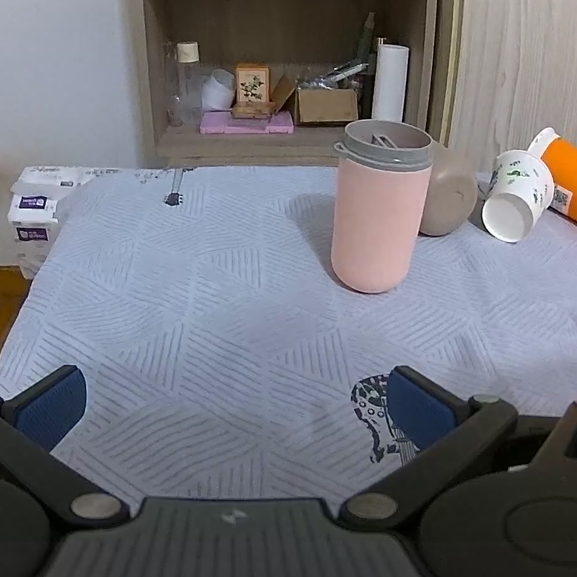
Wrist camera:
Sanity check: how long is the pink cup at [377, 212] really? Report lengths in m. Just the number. 0.125
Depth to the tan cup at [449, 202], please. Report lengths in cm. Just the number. 36.8
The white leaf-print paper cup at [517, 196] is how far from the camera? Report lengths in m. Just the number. 0.358
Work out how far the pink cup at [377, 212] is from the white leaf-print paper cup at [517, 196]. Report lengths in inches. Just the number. 7.0
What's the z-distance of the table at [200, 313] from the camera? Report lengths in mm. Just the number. 316
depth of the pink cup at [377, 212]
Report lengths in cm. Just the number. 28.8
